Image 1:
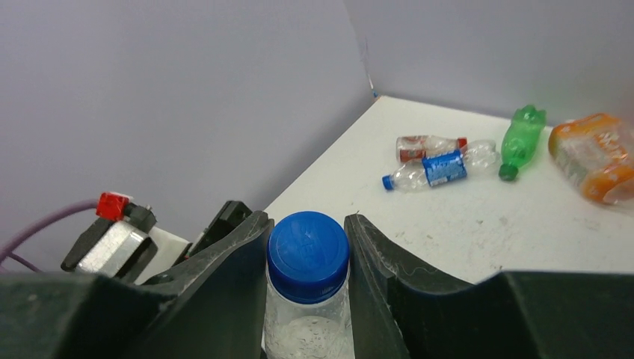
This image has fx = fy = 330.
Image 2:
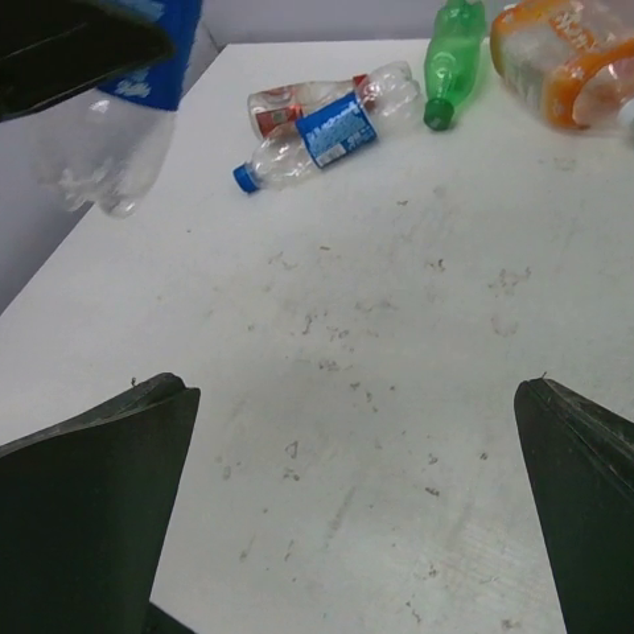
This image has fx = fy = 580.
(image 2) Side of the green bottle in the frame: right.
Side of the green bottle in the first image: right.
